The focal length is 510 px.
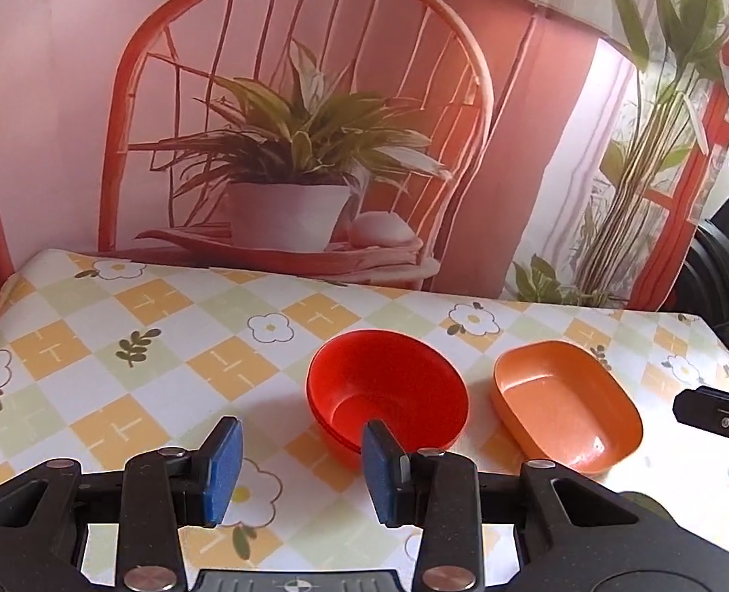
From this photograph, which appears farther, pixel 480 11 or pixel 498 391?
pixel 480 11

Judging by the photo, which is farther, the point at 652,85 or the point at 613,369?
the point at 652,85

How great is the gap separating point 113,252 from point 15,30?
0.925 feet

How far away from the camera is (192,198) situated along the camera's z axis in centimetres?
51.6

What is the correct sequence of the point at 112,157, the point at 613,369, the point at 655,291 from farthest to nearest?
the point at 655,291 > the point at 613,369 > the point at 112,157

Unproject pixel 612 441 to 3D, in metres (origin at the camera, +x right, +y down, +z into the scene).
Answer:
(0.243, 0.136, 0.435)

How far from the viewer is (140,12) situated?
1.144 feet

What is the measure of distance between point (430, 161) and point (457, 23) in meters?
0.168

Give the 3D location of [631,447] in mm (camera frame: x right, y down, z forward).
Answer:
(249, 134, 405)

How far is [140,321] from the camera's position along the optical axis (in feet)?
1.388

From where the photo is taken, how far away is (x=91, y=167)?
44.0 cm

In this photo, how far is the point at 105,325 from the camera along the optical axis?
1.339ft

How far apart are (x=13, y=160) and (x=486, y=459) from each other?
0.516m

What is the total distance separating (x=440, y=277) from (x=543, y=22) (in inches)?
14.42

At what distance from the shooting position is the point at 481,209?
647 mm

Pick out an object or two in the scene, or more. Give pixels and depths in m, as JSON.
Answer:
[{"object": "round red bowl", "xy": [387, 394], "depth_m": 0.403}, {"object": "orange rounded-square dish", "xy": [567, 411], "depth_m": 0.457}, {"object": "table", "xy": [146, 367], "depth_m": 0.385}]

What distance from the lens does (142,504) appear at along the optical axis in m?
0.074

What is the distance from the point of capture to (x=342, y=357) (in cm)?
38.3
